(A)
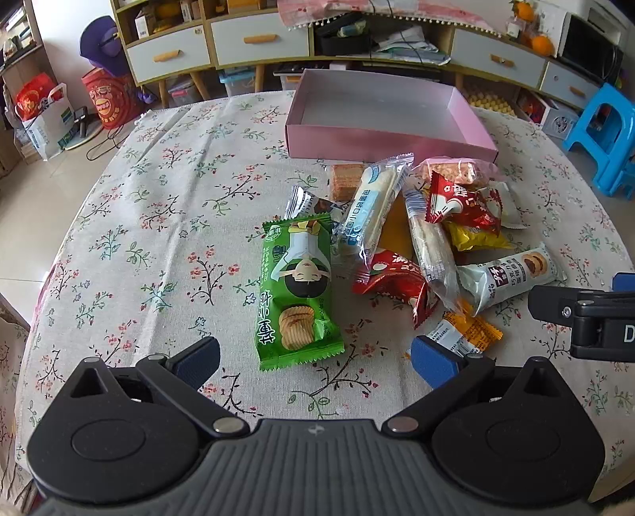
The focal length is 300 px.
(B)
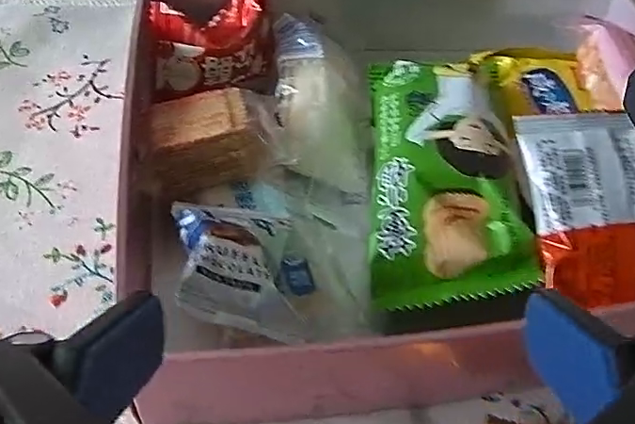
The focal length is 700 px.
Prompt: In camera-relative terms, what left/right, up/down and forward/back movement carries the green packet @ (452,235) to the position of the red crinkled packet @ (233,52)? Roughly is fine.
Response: 8 cm to the left / 7 cm up / 6 cm forward

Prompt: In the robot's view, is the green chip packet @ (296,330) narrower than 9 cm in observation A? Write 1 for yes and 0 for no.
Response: 1

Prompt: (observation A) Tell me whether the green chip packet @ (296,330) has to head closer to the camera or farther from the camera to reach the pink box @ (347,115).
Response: farther

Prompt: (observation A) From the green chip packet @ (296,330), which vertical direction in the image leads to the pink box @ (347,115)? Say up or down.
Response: up

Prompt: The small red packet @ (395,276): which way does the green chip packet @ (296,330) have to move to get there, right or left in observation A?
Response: right

